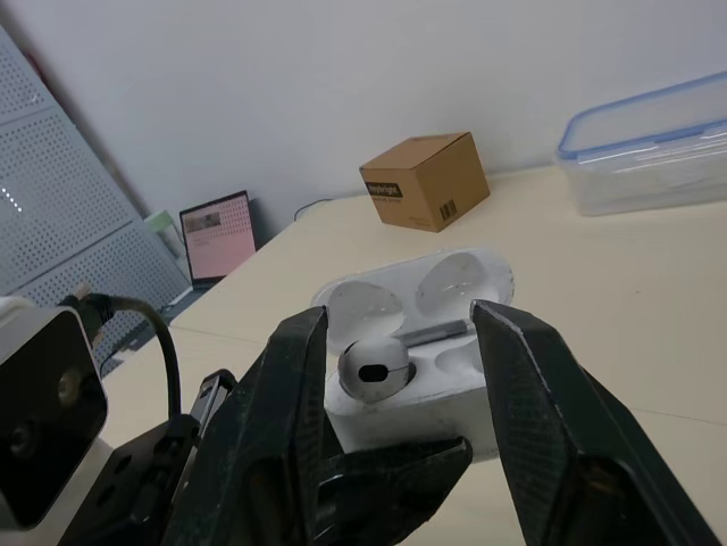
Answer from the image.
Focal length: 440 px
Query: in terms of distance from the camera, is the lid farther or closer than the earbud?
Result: farther
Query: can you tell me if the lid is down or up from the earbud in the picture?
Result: up
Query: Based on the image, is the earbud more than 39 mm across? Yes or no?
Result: no
